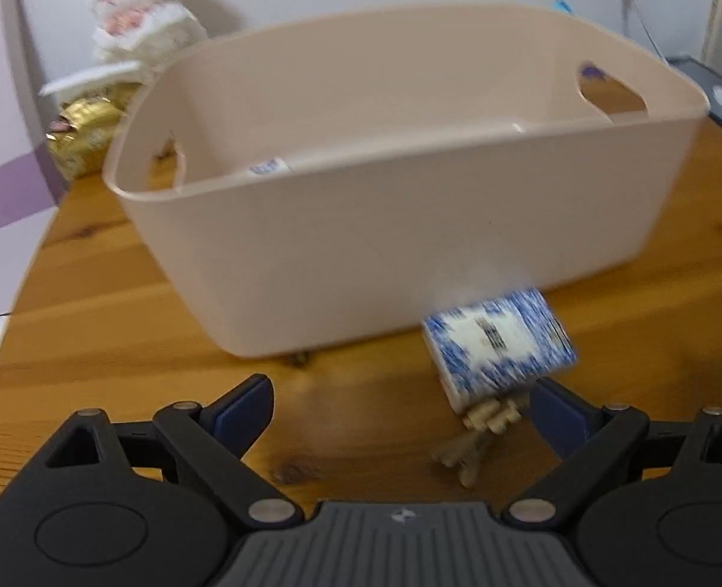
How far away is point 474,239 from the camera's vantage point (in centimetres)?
17.2

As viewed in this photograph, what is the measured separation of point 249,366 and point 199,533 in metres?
0.177

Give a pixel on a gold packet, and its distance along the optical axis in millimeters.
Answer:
(87,131), 363 millimeters

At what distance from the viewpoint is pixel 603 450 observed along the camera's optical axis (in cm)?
7.4

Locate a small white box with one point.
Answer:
[267, 166]

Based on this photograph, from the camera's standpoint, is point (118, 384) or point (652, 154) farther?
point (118, 384)

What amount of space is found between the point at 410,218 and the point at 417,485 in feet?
0.367

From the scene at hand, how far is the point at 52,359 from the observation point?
24.3 cm

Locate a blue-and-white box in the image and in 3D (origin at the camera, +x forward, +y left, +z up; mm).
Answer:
(498, 348), at (193, -62, -25)

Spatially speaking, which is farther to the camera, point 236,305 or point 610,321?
point 610,321

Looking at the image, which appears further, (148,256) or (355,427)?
(148,256)

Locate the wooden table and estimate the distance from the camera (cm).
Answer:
[105,327], 25.6 cm

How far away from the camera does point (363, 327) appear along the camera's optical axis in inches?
8.16

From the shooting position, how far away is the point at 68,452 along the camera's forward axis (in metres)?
0.078

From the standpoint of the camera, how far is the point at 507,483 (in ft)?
0.566

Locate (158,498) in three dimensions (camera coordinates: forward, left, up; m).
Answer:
(0.061, 0.033, -0.033)

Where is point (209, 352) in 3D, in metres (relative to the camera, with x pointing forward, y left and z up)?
(0.236, 0.084, -0.033)

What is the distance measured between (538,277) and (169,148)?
0.367m

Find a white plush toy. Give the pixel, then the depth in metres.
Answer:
(144, 6), 0.372 metres

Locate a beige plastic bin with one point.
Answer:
(403,196)

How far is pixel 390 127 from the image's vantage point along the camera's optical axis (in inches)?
13.12

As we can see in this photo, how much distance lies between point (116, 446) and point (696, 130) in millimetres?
246

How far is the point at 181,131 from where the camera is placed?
10.11 inches
